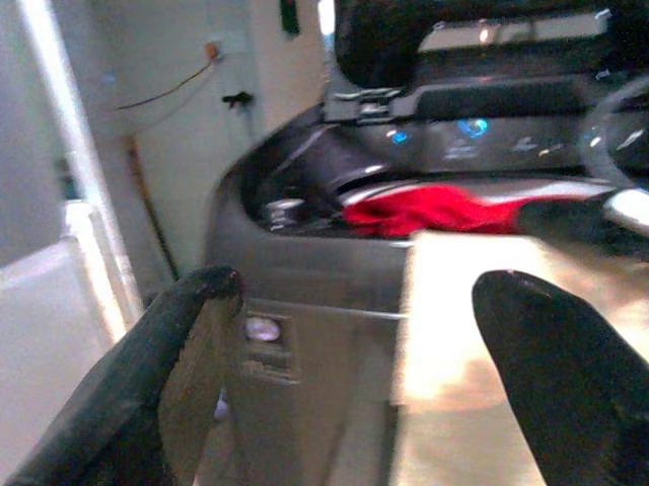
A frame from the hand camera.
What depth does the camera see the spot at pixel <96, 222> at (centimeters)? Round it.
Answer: 27 cm
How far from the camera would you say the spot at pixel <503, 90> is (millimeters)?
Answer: 532 mm
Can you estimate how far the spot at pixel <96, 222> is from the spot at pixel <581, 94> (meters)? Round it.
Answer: 0.56 m
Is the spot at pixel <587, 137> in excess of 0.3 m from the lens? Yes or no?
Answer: yes
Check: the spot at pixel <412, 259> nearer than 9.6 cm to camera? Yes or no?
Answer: no
